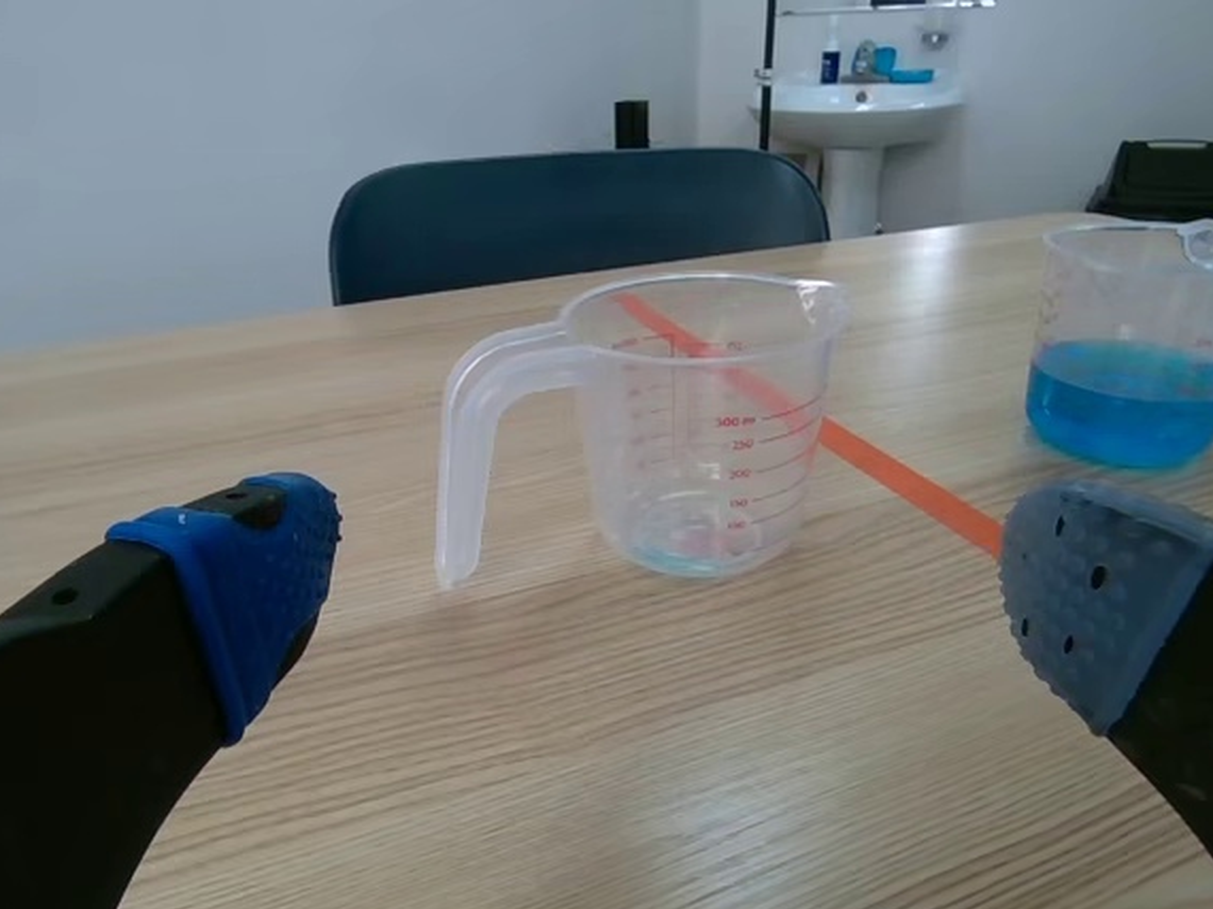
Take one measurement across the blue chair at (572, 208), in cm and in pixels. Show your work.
True size ≈ 42.2 cm
Edge pixels: (329, 241), (804, 178)
Size in pixels = √((804 - 329)² + (241 - 178)²) = 479 px
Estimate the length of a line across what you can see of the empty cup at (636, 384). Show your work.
True size ≈ 10.5 cm
Edge pixels: (633, 278), (642, 568)
Size in pixels = √((642 - 633)² + (568 - 278)²) = 290 px
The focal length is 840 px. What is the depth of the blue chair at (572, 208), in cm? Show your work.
Depth = focal length · true size / size in pixels = 840 · 42.2 / 479 = 74.0 cm
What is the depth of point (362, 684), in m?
0.257
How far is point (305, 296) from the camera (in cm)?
163.5
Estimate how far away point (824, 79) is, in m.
2.430
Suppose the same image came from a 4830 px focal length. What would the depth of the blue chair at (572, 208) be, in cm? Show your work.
Depth = focal length · true size / size in pixels = 4830 · 42.2 / 479 = 425.5 cm
